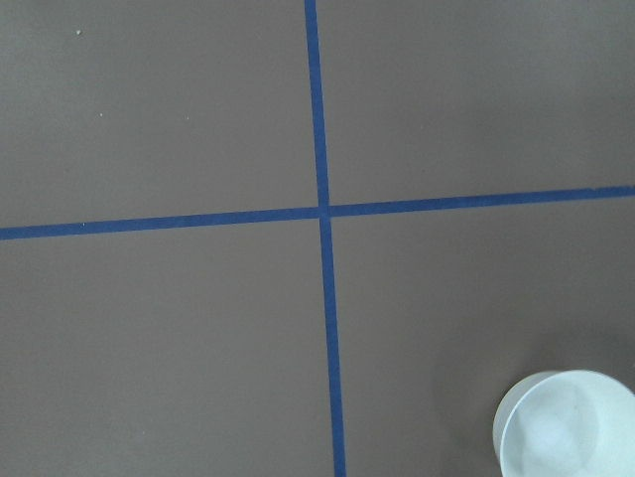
Q1. Estimate the distance from the camera to pixel (428, 351). Tell me briefly.
A1. 39.7 cm or so.

Q2. Under 20 cm from the camera, pixel (140, 277)?
A2. No

Q3. how far pixel (428, 351) from pixel (163, 268)
Tell me briefly.
A3. Roughly 23.9 cm in a straight line.

Q4. What depth does the camera see pixel (456, 395) at? Tell me briefly.
A4. Its depth is about 39.6 cm.

Q5. what depth is pixel (290, 311) at
Tell me briefly.
A5. Pixel (290, 311) sits about 39.6 cm away.

Q6. Measure how far pixel (285, 118) and pixel (290, 311) are from each other. Tell me briefly.
A6. They're about 16.7 cm apart.

Q7. Not the pixel distance, the real one: how far is pixel (446, 400) from pixel (456, 395)? Tell me briefly.
A7. ~1.0 cm

